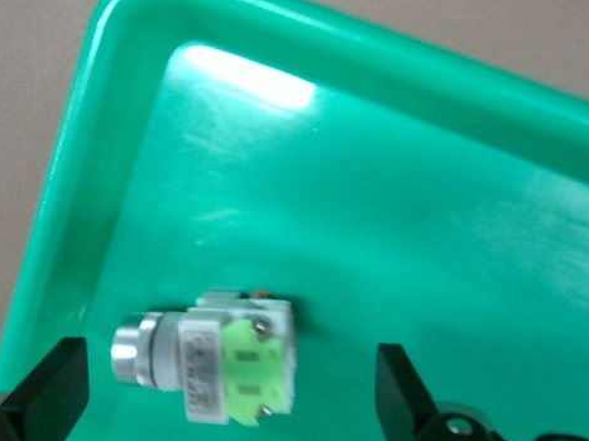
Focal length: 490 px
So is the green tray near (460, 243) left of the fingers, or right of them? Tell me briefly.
Right!
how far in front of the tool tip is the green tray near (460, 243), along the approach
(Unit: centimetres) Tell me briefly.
1.1 centimeters from the fingertips.
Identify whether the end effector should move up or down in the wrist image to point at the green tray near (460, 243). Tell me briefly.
Go up.
